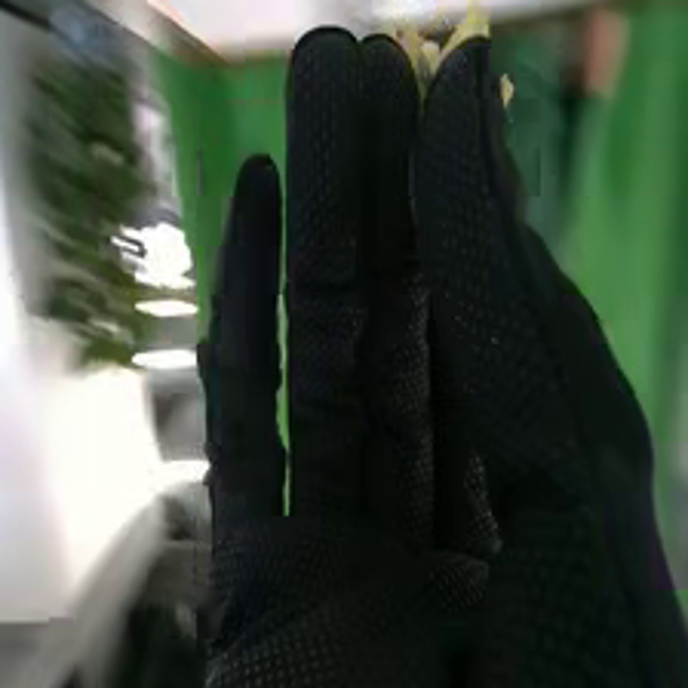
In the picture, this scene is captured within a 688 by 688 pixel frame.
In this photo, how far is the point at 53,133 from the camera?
224.4cm

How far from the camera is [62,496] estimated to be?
8.232 feet

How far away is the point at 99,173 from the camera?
2.326 meters

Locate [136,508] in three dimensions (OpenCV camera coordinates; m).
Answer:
(-1.707, 0.759, 2.791)

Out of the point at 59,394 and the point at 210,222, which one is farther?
the point at 59,394

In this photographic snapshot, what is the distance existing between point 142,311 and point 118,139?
0.678m

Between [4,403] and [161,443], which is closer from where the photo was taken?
[4,403]

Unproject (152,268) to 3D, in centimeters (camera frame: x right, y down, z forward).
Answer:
(-140.2, -29.5, 247.7)

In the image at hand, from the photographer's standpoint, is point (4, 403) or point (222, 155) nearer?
point (222, 155)

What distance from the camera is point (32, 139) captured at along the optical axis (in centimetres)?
223.0

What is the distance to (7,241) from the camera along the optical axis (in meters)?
2.166

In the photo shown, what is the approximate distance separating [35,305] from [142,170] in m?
0.900

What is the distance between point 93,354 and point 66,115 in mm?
926

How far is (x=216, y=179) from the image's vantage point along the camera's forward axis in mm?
1201

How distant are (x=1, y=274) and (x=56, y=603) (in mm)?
1384

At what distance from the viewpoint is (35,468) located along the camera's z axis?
7.852ft

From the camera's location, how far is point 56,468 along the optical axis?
8.128 ft

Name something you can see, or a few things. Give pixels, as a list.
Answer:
- yellow flower (468, 26)
